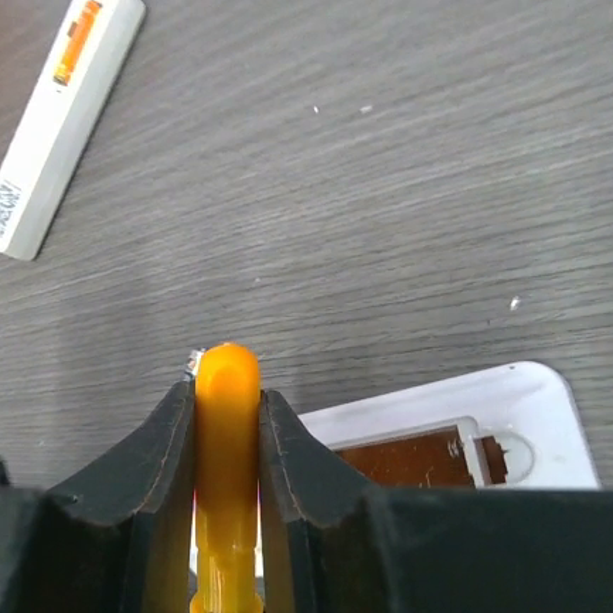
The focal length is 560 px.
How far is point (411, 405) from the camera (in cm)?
15.8
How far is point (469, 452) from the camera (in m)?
0.145
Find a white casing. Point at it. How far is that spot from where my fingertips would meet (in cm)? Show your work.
Where the fingertips would meet: pixel (226, 402), depth ≈ 14.9 cm
White casing: pixel (60, 116), depth ≈ 27.9 cm
Ahead = object depth - fingertip depth = 27.9 - 14.9 = 13.0 cm
Right of the fingertips ≈ -8.7 cm
Down from the fingertips ≈ -12.8 cm
Total distance = √(ahead² + right² + down²) = √(13.0² + (-8.7)² + (-12.8)²) = 20.2 cm
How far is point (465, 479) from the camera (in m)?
0.149
